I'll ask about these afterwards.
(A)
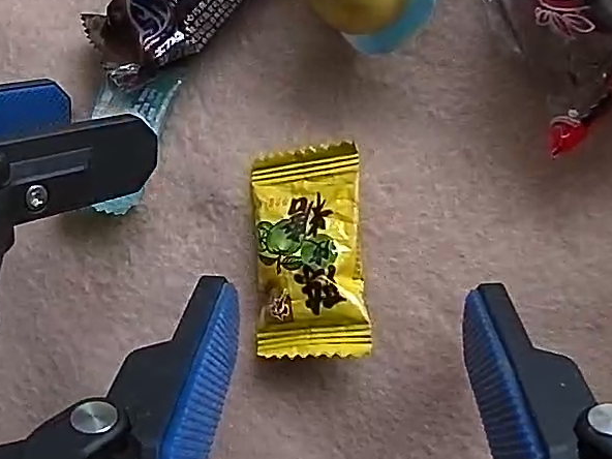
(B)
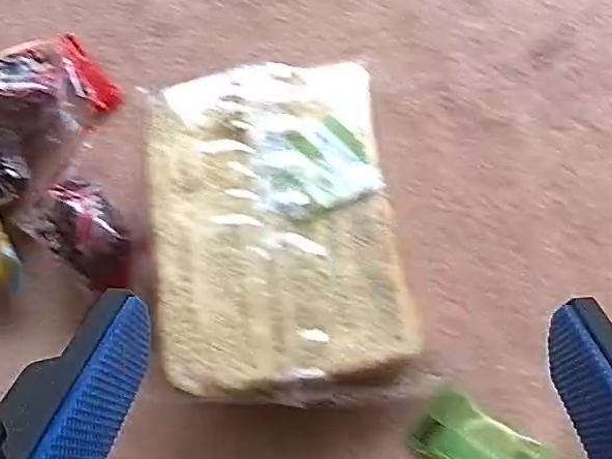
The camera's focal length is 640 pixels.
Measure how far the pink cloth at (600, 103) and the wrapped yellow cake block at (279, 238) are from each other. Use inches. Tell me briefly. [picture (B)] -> About 5 in apart.
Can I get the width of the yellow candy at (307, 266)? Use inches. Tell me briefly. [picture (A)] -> Just about 1 in.
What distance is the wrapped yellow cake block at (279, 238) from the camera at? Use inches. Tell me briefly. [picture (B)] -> 7 in.
